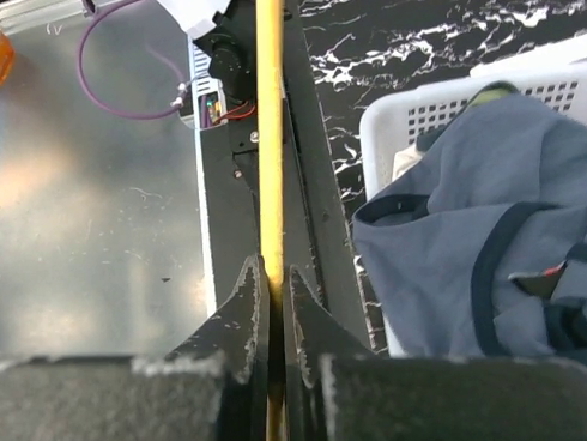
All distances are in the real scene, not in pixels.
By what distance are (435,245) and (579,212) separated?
11.1 cm

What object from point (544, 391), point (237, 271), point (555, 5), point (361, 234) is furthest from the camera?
point (555, 5)

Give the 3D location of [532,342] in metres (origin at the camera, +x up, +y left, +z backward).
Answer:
(-0.082, -0.161, -0.318)

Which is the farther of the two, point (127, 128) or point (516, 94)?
point (127, 128)

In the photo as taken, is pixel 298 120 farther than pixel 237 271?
Yes

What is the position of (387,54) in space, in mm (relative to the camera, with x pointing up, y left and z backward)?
(220, -124, -620)

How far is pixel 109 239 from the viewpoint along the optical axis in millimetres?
591

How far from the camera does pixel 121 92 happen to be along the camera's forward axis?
683mm

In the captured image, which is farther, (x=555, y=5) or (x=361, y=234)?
(x=555, y=5)

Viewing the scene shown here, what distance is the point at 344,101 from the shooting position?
0.605 metres

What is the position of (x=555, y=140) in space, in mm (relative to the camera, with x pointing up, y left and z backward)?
(63, -206, -370)

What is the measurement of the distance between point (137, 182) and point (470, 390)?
626 millimetres

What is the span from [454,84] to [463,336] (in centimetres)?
24.3

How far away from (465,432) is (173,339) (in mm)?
529

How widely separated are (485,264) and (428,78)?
1.028ft

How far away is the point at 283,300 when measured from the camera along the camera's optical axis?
11.6cm

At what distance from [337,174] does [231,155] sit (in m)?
0.139

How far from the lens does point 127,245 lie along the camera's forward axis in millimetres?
582

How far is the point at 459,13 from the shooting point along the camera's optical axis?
2.043 feet

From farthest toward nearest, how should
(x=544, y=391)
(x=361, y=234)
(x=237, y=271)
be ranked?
(x=237, y=271)
(x=361, y=234)
(x=544, y=391)

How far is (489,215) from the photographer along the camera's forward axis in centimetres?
36.3

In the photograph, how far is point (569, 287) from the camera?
31.6 centimetres

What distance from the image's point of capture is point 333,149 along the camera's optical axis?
58.1 cm
